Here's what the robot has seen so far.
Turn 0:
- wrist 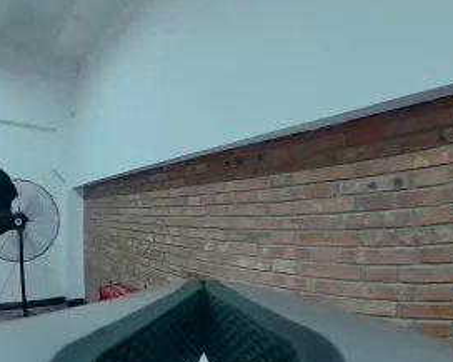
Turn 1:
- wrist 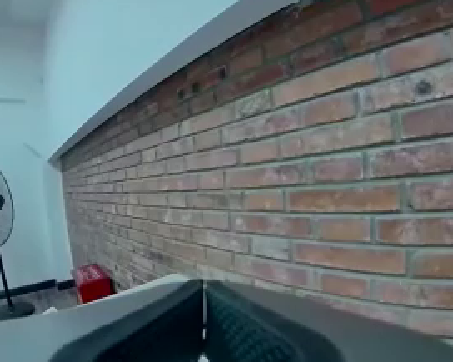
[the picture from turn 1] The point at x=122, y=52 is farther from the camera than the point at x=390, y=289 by 0.35 m.
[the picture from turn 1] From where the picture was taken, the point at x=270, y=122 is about 0.56 m away.
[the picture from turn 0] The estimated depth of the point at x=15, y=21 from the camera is 1.80 m.
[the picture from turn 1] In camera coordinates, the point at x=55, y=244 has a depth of 2.22 m.
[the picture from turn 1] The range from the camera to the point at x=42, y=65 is 2.15 m.
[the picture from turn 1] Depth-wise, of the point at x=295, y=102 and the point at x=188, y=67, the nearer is the point at x=295, y=102.
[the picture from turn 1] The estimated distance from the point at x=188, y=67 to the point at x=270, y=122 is 0.35 m.
